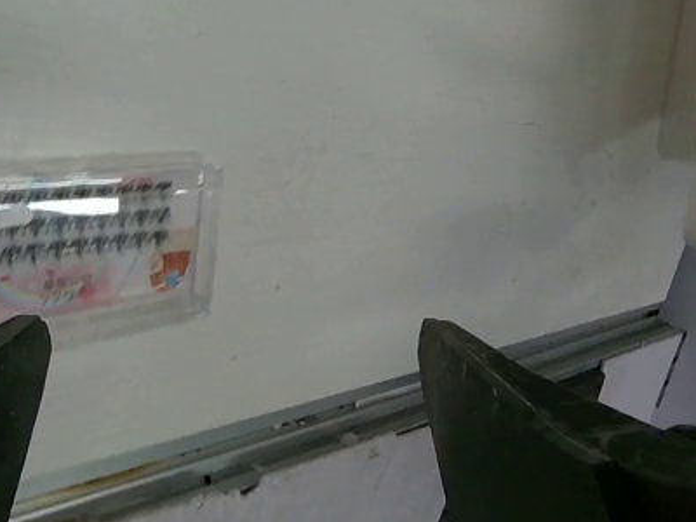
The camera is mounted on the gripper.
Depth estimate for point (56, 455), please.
257 mm
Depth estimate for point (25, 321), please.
132 mm
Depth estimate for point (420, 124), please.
349 mm
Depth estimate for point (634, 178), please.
561 mm
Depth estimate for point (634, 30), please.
477 mm
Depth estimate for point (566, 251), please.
523 mm
